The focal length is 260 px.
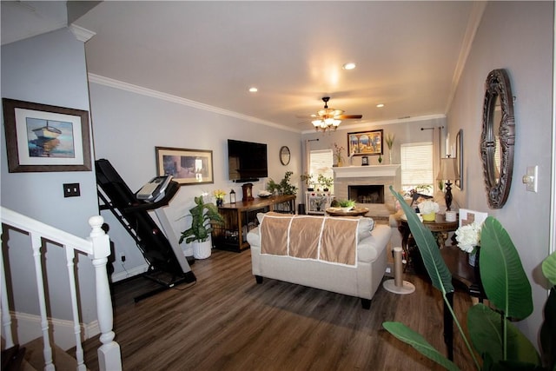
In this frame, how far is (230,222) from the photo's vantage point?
477cm

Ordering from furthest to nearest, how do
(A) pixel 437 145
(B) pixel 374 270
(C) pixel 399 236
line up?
(A) pixel 437 145
(C) pixel 399 236
(B) pixel 374 270

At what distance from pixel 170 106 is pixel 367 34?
3.08 meters

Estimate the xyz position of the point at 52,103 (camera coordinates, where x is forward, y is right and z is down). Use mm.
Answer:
(2121, -1843, -668)

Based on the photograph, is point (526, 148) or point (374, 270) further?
point (374, 270)

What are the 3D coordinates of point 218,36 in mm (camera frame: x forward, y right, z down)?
(2424, -556, -1396)

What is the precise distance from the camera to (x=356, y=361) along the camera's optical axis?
1.92m

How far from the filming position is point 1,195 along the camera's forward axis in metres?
1.90

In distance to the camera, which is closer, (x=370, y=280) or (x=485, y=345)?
(x=485, y=345)

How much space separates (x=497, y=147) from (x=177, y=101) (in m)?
4.14

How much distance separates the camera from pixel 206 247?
14.3 ft

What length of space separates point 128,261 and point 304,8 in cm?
370

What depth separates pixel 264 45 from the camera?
2621 millimetres

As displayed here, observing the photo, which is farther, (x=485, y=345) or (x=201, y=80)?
(x=201, y=80)

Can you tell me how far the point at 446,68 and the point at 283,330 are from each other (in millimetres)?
3687

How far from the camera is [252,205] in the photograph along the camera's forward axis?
4.92 m

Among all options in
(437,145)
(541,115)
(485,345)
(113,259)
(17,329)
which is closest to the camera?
(485,345)

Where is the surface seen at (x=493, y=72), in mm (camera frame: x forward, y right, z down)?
(1706, 1414, -743)

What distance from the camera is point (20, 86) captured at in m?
1.96

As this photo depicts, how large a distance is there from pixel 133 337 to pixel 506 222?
3049mm

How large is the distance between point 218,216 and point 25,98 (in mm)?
2776

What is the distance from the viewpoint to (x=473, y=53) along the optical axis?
8.32 ft

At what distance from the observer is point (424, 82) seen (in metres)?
3.95
